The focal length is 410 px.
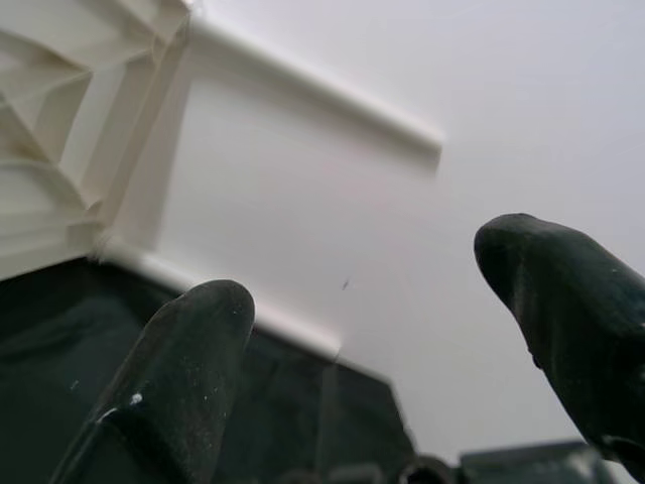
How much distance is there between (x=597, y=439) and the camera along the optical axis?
6.3 centimetres

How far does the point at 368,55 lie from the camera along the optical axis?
487 mm

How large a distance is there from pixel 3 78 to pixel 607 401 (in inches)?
13.33

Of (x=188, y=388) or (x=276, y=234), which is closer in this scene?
(x=188, y=388)

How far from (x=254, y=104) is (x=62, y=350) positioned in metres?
0.337

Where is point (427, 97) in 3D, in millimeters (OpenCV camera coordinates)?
(126, -168, 492)

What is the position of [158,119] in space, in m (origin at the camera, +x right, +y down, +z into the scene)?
(-0.205, -0.145, 0.505)

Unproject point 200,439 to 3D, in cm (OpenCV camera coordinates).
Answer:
(-2.1, 3.5, 6.9)

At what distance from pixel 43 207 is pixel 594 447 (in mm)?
433

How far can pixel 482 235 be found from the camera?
10.1 centimetres

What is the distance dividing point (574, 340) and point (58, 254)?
18.99 inches

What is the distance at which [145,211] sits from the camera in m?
0.517

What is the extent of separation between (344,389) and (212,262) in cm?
22.9

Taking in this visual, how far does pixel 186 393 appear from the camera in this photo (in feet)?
0.220

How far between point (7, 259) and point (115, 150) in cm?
15.1

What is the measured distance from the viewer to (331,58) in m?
0.487

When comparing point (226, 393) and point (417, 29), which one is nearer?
point (226, 393)

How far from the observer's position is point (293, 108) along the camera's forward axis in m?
0.503

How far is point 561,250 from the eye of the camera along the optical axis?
74mm

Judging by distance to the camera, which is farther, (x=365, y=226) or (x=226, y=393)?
(x=365, y=226)

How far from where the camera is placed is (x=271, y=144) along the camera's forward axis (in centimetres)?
51.2
